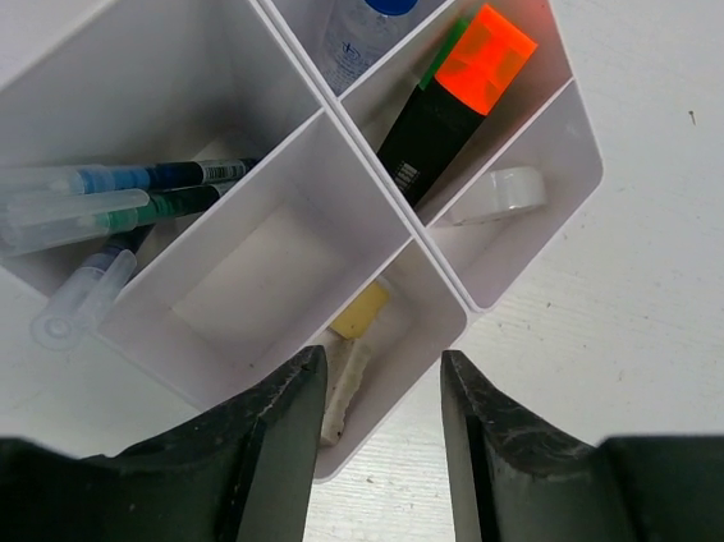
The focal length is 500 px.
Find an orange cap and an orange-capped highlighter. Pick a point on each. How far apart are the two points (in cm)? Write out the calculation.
Orange cap: at (493, 50), depth ≈ 19.0 cm
Orange-capped highlighter: at (441, 114), depth ≈ 20.5 cm
Gap in the image plane ≈ 2.6 cm
Depth gap = 20.5 - 19.0 = 1.5 cm
Total distance = √(gap in the image plane² + depth gap²) = √(2.6² + 1.5²) = 3.0 cm
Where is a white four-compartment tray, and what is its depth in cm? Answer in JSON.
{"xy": [169, 76], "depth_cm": 16.1}
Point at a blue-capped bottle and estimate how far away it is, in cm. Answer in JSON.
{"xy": [367, 21], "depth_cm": 18.0}
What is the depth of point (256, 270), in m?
0.254
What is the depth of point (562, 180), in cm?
24.5
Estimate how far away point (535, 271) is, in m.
0.300
